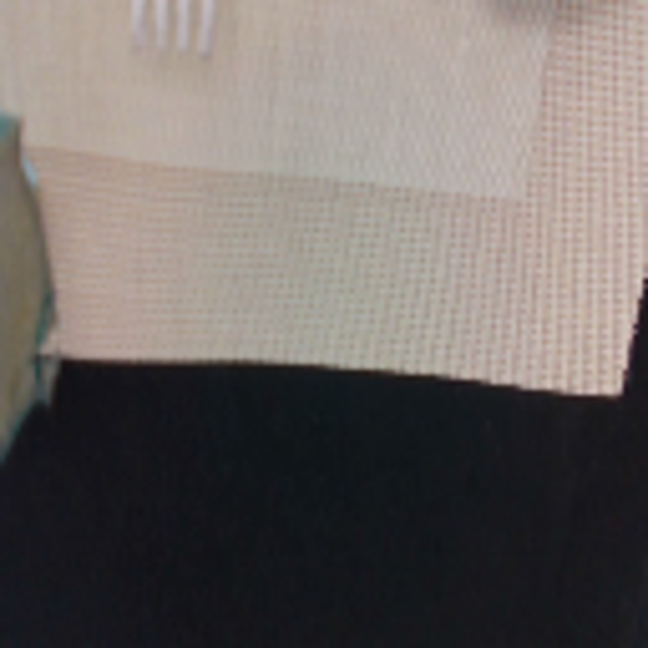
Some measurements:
- For this image, determine the depth of the spot at pixel (645, 458).
- About 18.7cm
